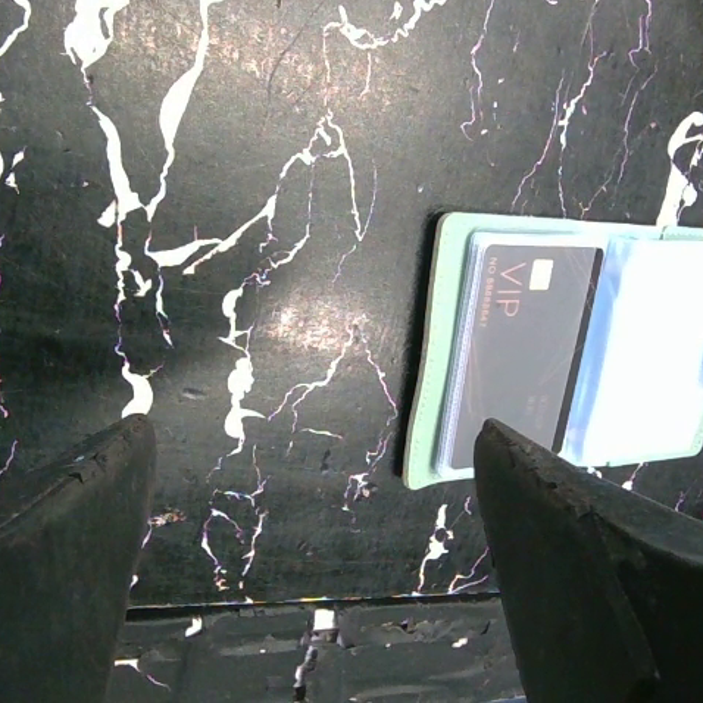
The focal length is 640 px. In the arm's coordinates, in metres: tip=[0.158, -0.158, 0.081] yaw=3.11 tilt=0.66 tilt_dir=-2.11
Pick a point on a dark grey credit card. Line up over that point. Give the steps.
Dark grey credit card: pixel (539, 280)
Where the gripper would land: (242, 350)
Error right in the image ≈ 0.105 m
Error up in the image ≈ 0.018 m
Image right, in the arm's axes = (cos(yaw), sin(yaw)) = (cos(3.11), sin(3.11)) = (-1.000, 0.032)
Image up, in the arm's axes = (-sin(yaw), cos(yaw)) = (-0.032, -1.000)
Move = error right × image right + error up × image up = 0.105 × (-1.000, 0.032) + 0.018 × (-0.032, -1.000) = (-0.106, -0.015) m
Target = tip + move = (0.158, -0.158) + (-0.106, -0.015) = (0.052, -0.173) m
Distance to move = √((-0.106)² + (-0.015)²) = 0.107 m
Lined up before moving (within 0.02 m)? 0.107 ≥ 0.02, so no
